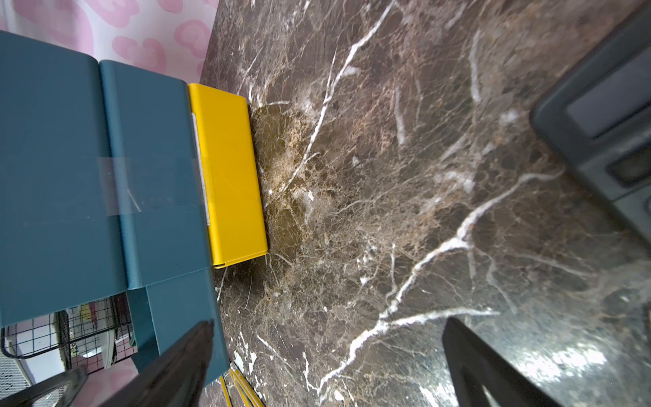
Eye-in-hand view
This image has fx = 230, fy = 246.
Query: Looking at this photo, what's the depth of the dark-teal drawer cabinet at pixel column 53, row 176? (Unit: cm)
Result: 18 cm
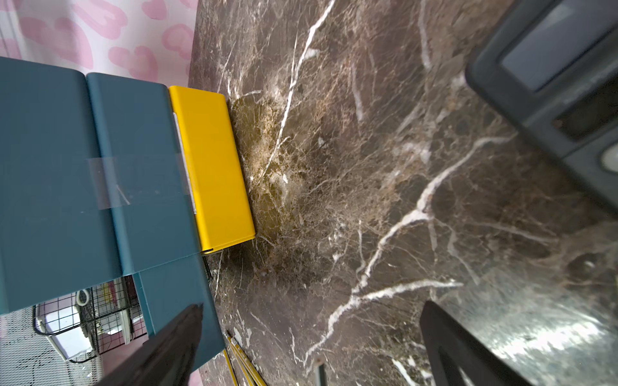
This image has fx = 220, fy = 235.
Query: Looking at this photo, what's the depth of the cabinet at pixel column 50, row 167? (Unit: cm)
Result: 19 cm
